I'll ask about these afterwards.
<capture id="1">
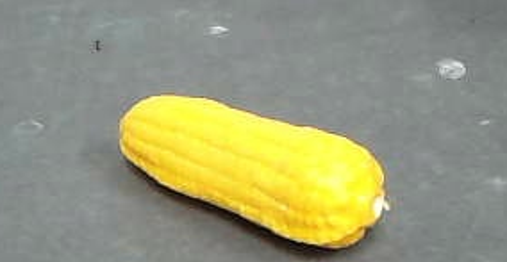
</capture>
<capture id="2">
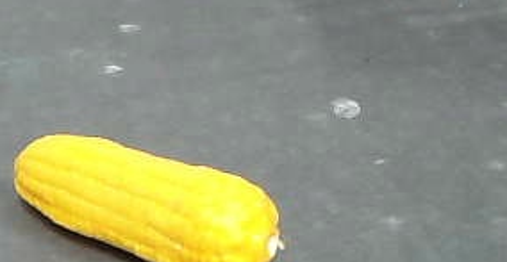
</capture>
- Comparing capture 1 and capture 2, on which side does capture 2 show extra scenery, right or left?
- Right.
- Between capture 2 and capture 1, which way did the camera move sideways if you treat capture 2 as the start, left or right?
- Left.
